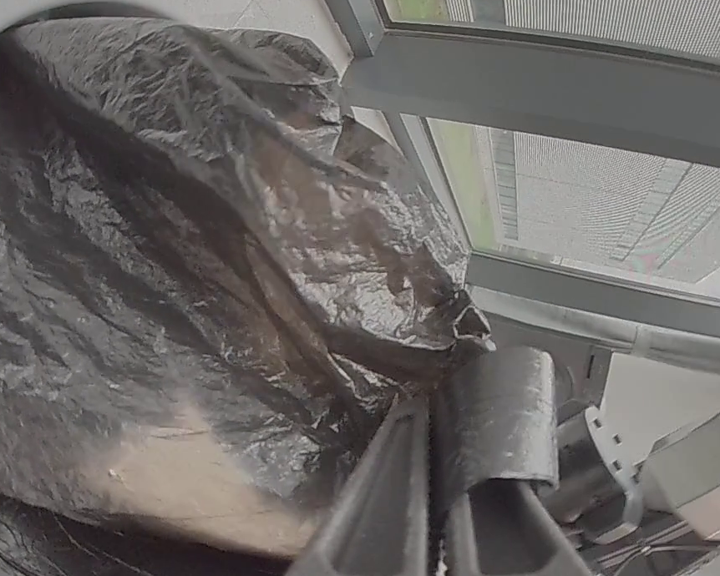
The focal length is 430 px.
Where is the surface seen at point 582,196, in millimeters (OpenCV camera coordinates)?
(649, -248, 1141)

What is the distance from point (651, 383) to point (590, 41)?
79.67 inches

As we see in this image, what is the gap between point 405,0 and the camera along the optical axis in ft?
2.153

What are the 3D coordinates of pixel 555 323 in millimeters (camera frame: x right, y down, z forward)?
(998, 216, 2138)

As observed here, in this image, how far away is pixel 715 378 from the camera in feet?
6.118

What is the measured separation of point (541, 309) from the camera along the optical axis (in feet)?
7.070

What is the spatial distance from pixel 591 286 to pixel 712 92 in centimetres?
148.0

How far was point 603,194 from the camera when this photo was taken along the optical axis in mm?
1087

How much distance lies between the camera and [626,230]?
4.105 ft

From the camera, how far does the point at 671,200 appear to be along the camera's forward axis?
98.8 centimetres

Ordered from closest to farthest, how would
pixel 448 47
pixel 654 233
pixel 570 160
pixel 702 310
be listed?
pixel 448 47
pixel 570 160
pixel 654 233
pixel 702 310

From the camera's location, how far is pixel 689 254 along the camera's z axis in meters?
1.259

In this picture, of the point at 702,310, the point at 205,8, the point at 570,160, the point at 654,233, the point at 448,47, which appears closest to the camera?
the point at 205,8

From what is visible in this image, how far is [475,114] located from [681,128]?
338 mm

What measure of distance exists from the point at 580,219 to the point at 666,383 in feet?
4.342

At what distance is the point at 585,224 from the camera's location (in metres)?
1.310

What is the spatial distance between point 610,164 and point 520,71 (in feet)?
1.556

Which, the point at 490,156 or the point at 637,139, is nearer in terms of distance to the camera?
the point at 637,139

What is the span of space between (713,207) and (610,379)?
134.1cm

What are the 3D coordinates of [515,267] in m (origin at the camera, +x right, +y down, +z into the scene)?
(0.735, -0.080, 1.985)

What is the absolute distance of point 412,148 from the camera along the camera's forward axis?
1052 mm

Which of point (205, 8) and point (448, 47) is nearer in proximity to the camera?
point (205, 8)
